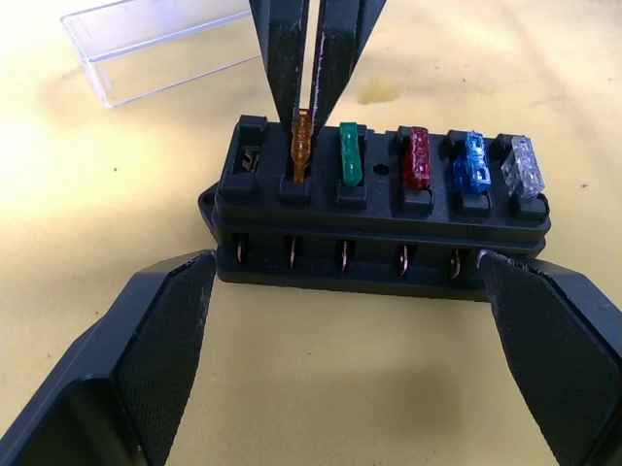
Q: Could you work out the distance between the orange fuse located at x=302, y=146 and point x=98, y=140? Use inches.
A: ~3.9 in
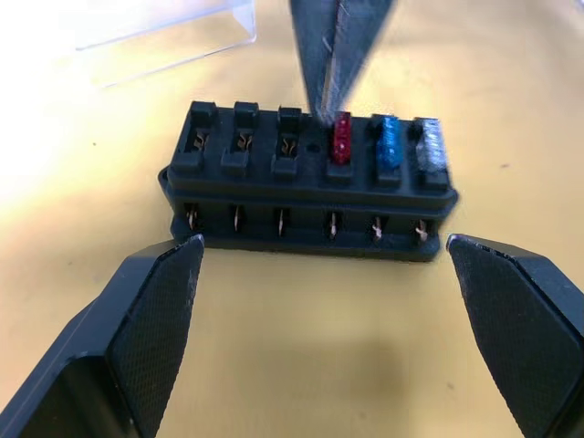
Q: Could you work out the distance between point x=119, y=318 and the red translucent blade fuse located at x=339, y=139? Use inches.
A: ~3.3 in
